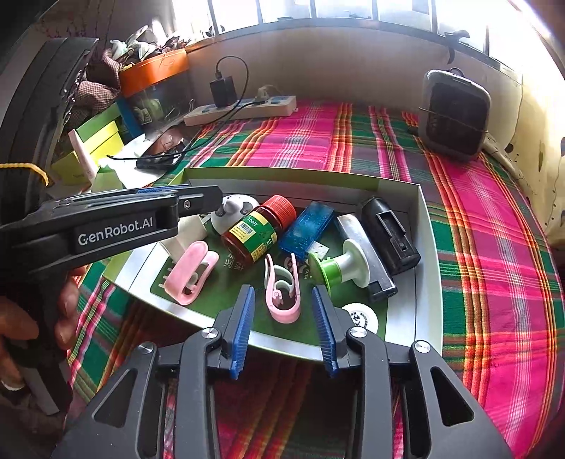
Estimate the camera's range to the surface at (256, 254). 15.2 centimeters
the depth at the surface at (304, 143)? 28.4 centimeters
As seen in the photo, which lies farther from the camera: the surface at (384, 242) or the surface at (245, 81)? the surface at (245, 81)
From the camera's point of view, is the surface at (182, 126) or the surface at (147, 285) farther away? the surface at (182, 126)
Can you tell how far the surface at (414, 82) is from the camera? 32.0 centimeters
